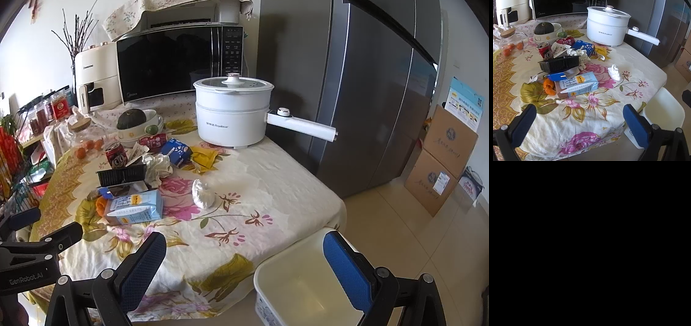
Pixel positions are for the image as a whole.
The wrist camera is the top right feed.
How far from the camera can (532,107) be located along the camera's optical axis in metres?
0.093

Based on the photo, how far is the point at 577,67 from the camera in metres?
0.327

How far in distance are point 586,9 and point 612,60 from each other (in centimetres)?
37.8

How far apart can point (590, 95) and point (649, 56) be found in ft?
1.789

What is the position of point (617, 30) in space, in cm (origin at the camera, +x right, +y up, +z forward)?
(12.8, 23.1, 44.1)

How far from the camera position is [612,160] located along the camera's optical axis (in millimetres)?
412

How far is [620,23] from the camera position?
0.415m

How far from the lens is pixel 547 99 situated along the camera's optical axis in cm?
27.4

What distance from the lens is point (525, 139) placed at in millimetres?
185

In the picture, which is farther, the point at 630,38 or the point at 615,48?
the point at 630,38

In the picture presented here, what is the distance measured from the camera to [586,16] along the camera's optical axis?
23.58 inches

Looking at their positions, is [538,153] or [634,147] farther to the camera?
[634,147]

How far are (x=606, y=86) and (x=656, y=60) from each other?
2.109 ft

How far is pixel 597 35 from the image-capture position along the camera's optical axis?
0.468 metres

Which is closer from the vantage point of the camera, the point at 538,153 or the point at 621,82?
the point at 538,153

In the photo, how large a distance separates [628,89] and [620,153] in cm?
38.3

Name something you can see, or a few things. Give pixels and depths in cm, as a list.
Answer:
- red can [545,51]: 32.5 cm
- black plastic tray [559,65]: 27.3 cm
- squash [546,32]: 41.4 cm
- floral tablecloth [584,118]: 25.7 cm
- cream bin [664,113]: 44.8 cm
- air fryer [512,4]: 33.7 cm

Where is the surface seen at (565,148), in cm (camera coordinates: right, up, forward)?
(-6.0, -17.0, 20.9)
